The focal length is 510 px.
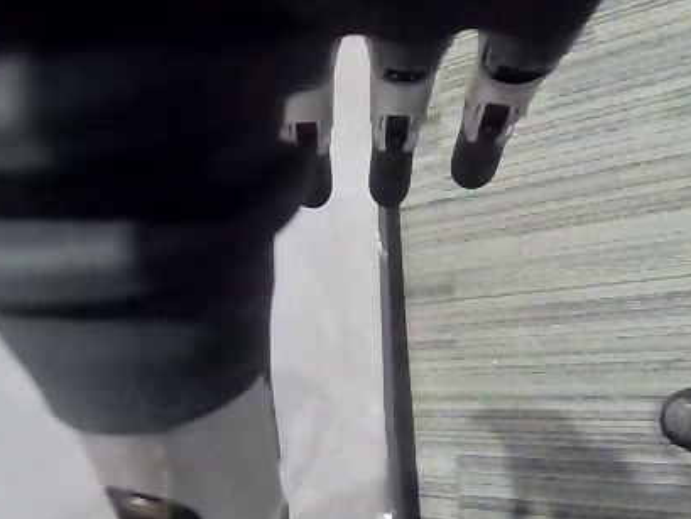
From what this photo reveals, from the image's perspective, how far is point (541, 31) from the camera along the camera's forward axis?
0.292 feet

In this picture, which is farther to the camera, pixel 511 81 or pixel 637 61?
pixel 637 61

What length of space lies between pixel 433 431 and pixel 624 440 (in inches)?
8.28

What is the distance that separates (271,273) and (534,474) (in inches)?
23.68

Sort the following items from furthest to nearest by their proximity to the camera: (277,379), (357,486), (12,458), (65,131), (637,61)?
1. (637,61)
2. (357,486)
3. (277,379)
4. (12,458)
5. (65,131)

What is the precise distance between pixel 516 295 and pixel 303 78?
24.03 inches

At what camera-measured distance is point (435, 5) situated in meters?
0.07

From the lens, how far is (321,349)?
0.51m

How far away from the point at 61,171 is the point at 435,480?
659 mm

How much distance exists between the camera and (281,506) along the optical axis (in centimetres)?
8.1

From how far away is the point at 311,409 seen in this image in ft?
1.58

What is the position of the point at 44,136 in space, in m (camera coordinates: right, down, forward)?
(-0.024, -0.010, 0.041)

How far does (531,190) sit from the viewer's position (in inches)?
25.76

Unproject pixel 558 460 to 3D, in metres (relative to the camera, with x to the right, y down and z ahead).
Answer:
(0.239, 0.226, 0.561)

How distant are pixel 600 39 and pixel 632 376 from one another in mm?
396

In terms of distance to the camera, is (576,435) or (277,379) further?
(576,435)

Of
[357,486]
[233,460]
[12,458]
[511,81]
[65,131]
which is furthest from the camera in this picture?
[357,486]

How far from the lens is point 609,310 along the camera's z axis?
0.58 m

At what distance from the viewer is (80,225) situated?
45mm

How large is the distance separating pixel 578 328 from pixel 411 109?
51.3cm

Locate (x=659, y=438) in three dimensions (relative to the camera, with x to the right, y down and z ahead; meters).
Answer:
(0.323, 0.185, 0.522)

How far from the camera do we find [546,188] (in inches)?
25.41

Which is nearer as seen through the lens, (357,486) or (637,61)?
(357,486)
